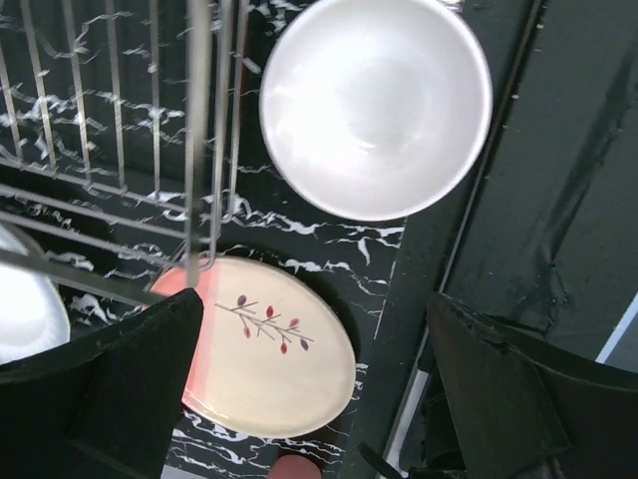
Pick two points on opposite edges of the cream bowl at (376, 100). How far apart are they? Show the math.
Real size ~ 11.8 cm
Edges: (259, 110), (491, 110)
Apparent size = 491 - 259 = 232 px
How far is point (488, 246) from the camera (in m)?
0.27
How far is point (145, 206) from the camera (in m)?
0.33
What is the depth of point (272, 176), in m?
0.29
